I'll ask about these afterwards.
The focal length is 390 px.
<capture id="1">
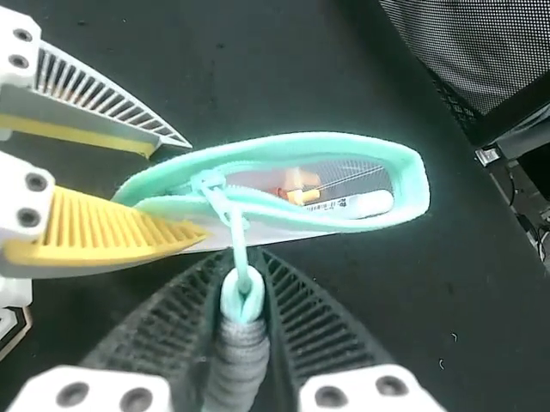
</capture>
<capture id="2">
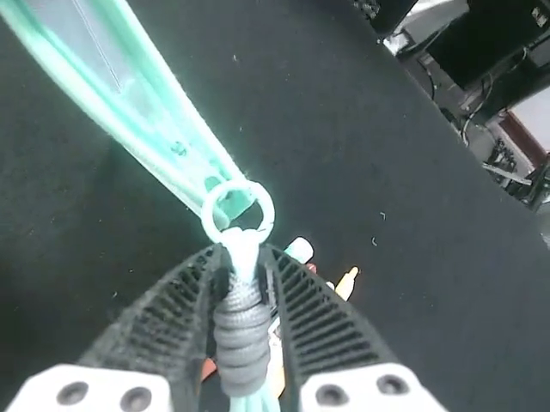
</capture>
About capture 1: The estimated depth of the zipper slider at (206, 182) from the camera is 14 centimeters.
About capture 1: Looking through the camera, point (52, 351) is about 28 centimeters away.
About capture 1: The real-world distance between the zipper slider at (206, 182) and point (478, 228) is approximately 40 centimeters.
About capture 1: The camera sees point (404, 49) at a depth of 52 centimeters.
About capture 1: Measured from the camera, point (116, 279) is 31 centimeters away.
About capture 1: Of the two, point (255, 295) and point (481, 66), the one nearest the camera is point (255, 295).
